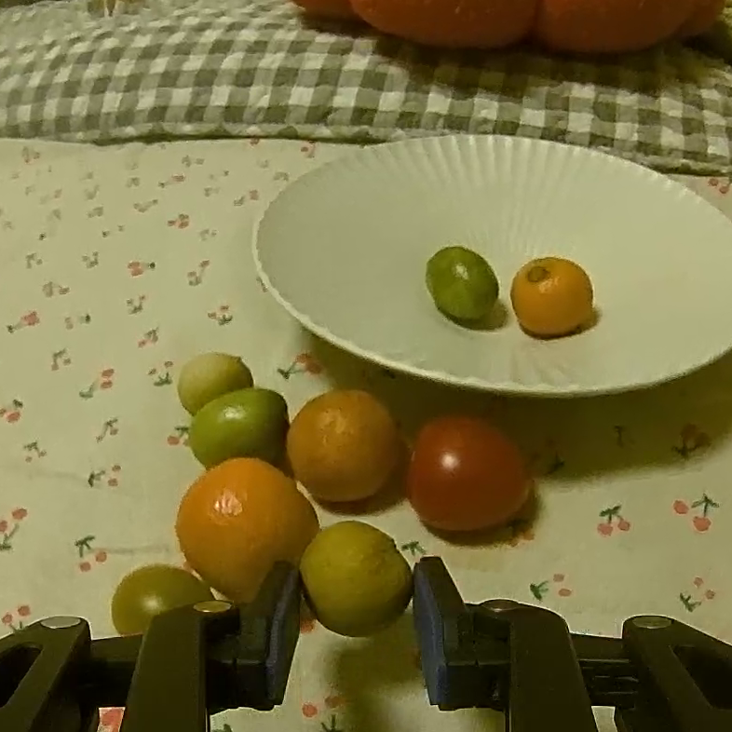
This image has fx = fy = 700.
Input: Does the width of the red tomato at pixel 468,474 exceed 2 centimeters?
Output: Yes
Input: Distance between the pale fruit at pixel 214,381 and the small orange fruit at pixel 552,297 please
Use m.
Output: Around 0.132 meters, point to point.
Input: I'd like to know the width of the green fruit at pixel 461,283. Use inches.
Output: Roughly 1.3 inches.
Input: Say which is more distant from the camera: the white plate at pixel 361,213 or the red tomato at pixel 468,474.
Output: That's the white plate.
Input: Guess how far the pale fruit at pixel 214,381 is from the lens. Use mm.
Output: Somewhere near 244 millimeters.
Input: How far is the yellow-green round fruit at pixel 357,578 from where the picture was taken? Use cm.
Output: Estimated at 13.1 centimeters.
